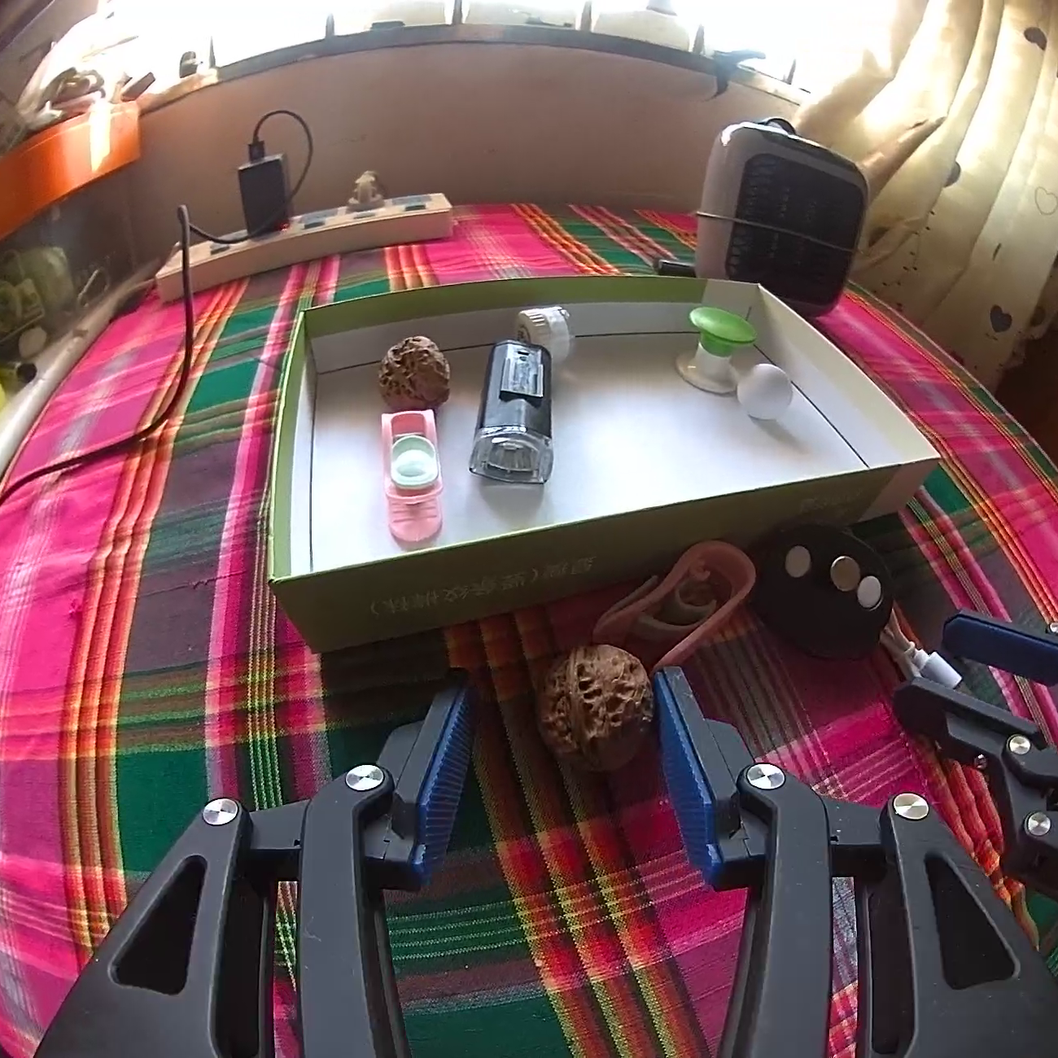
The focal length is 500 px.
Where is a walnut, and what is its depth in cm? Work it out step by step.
Location: (596, 699)
Endpoints: (594, 645), (594, 769)
Apparent size = 769 - 645 = 124 px
Real size ≈ 2.9 cm
Distance from the camera = focal length * real size / apparent size = 500 * 2.9 / 124 = 11.7 cm
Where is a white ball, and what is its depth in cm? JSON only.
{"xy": [763, 387], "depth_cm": 19.9}
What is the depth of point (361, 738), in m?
0.116
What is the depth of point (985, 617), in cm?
13.5
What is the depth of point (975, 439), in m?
0.253
